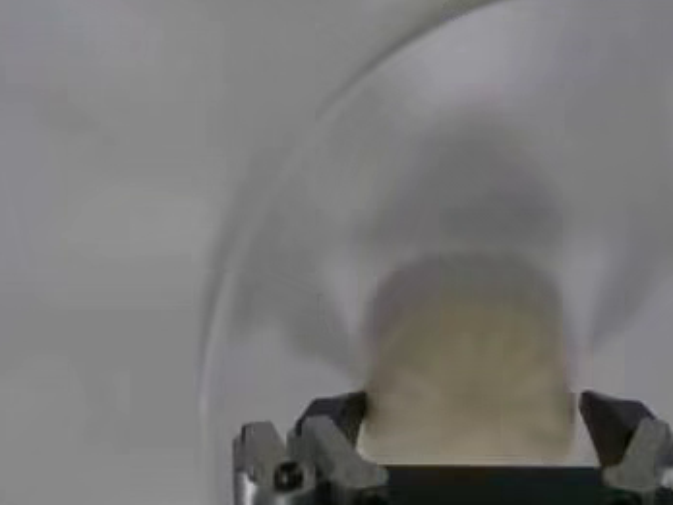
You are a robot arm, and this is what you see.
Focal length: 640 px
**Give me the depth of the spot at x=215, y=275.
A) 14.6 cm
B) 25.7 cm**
B

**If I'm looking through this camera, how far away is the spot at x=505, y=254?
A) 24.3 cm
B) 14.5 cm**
A

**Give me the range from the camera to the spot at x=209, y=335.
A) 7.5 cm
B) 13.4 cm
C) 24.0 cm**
C

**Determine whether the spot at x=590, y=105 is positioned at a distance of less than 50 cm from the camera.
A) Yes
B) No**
A

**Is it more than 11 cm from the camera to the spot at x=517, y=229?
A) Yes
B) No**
A

